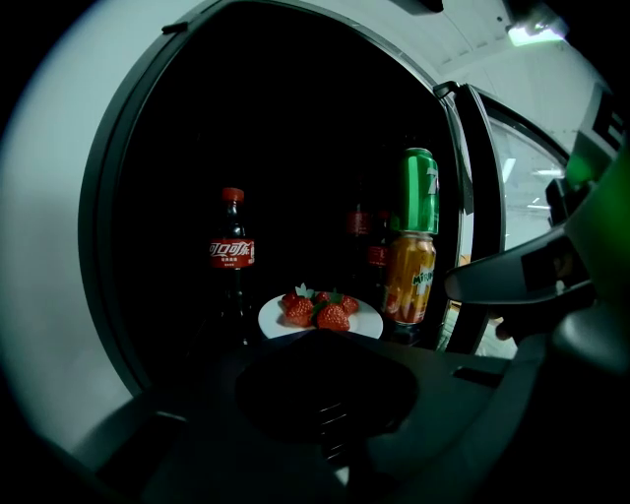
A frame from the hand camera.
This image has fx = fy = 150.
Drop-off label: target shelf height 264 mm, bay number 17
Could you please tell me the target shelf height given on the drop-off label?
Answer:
264 mm
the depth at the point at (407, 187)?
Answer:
15 cm.
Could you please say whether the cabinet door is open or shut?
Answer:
It is open.
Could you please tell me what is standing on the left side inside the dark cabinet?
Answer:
It is a bottle of cola with a red cap and a red label.
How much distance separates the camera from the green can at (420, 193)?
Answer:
14 cm.
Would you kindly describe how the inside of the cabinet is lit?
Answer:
The inside of the cabinet is very dark, with its background almost completely black.
